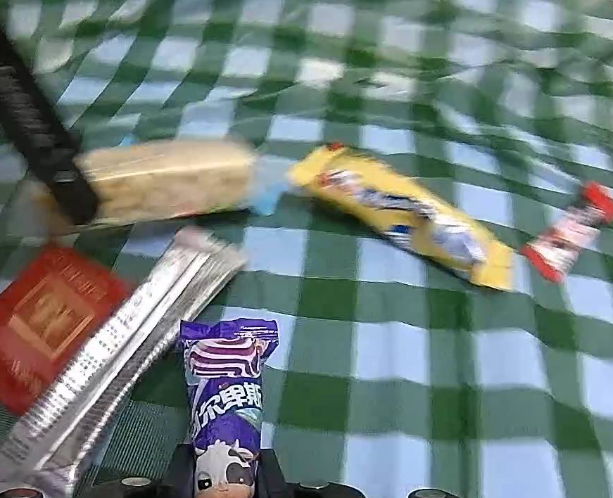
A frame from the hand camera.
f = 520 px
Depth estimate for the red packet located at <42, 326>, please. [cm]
About 19.9 centimetres.
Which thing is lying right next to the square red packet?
The long silver sachet is next to the square red packet.
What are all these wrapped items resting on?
A green and white checked cloth
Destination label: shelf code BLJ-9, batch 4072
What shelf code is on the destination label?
BLJ-9
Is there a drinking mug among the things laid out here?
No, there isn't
